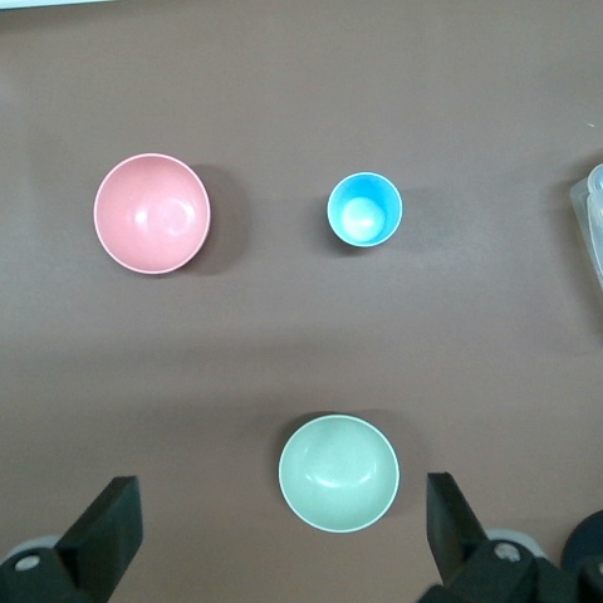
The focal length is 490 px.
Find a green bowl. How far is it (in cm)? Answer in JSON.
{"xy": [337, 470], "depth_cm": 59.3}
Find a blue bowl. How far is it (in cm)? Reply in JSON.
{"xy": [366, 206], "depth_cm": 55.6}
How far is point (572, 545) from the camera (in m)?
0.564
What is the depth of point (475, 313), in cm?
57.0
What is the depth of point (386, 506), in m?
0.549
